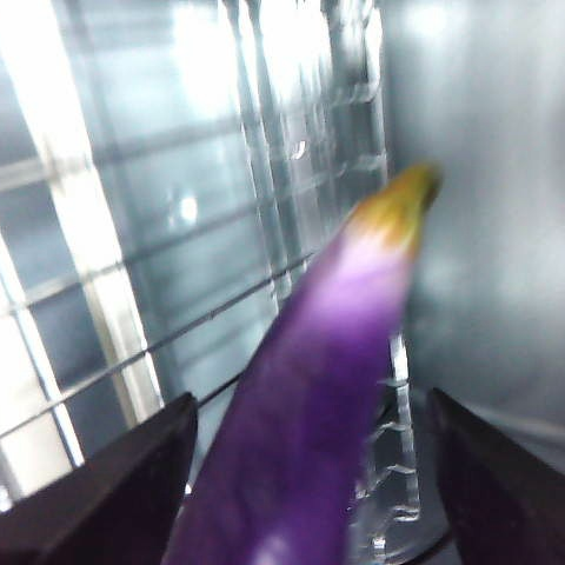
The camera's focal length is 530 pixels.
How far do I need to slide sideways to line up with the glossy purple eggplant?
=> Left by 0.010 meters.
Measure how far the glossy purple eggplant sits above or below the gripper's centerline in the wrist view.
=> Down by 0.019 meters.
